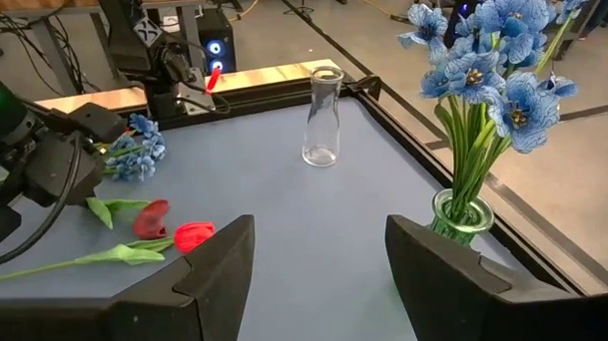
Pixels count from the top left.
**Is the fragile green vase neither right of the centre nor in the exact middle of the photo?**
no

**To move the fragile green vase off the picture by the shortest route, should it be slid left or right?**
right

